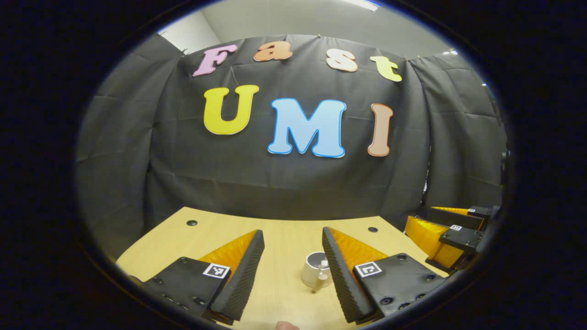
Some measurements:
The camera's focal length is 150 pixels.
| depth separation the small white cup at (314,270) to the wooden desktop at (285,238) | 27.7 cm. |
| the spot at (348,216) distance to camera | 77.2 cm. |
| camera range to the spot at (228,197) | 71.2 cm. |
| the spot at (296,263) distance from viewpoint | 41.8 cm. |
| range to the spot at (379,113) | 65.5 cm. |
| the spot at (268,102) depth | 65.5 cm. |
